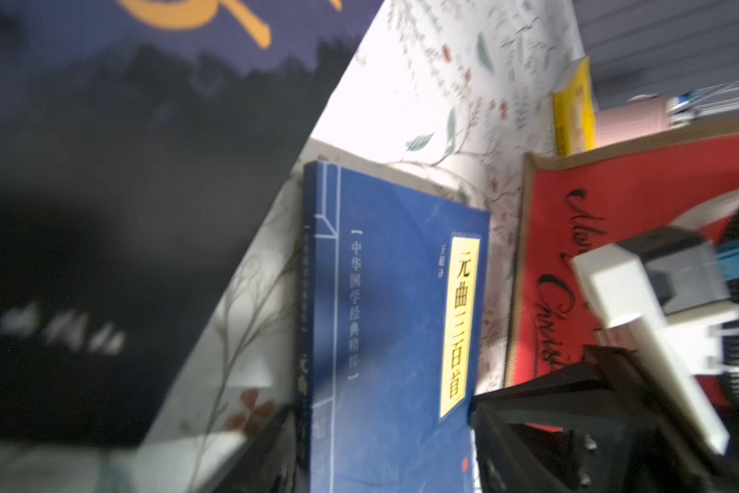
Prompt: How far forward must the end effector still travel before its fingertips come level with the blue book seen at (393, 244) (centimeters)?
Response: about 3.6 centimeters

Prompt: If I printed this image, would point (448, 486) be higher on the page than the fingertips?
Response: no

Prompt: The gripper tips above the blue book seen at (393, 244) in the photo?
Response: no

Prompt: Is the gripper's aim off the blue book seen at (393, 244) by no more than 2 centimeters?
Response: no

